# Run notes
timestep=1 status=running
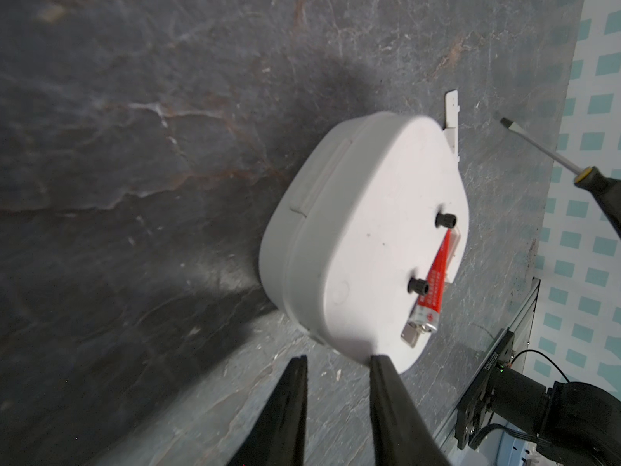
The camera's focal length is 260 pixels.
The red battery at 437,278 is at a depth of 11.3cm.
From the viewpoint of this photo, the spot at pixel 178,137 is 7.9cm away.
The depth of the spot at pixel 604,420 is 26.6cm.
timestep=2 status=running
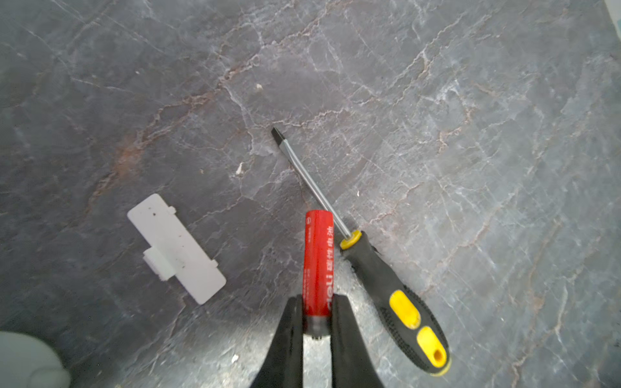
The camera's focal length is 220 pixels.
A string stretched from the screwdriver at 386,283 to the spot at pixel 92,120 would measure 17.2cm.
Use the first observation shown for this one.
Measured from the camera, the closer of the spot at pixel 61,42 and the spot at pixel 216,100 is the spot at pixel 61,42.
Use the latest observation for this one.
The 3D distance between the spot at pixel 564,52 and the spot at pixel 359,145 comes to 22.8cm.
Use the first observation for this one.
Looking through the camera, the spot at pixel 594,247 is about 45.8cm away.
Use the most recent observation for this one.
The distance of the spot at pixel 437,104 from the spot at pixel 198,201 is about 17.2cm.
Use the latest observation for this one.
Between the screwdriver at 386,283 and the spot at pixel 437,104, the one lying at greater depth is the spot at pixel 437,104.
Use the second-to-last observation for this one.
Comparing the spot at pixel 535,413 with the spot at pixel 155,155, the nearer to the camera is the spot at pixel 155,155.
